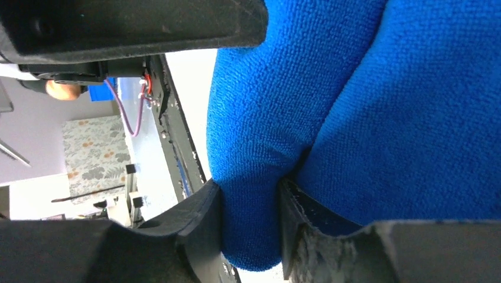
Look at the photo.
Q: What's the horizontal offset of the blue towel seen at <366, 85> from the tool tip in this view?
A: Right 4.2 centimeters.
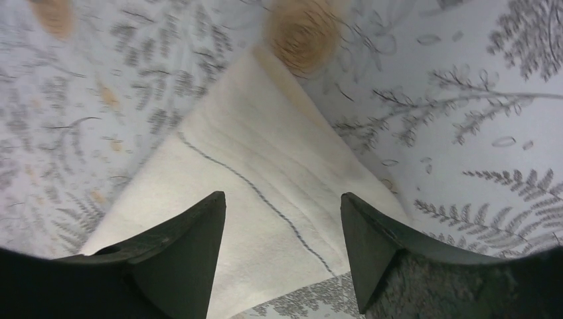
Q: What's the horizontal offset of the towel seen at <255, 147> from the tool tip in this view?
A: Left 1.8 centimeters.
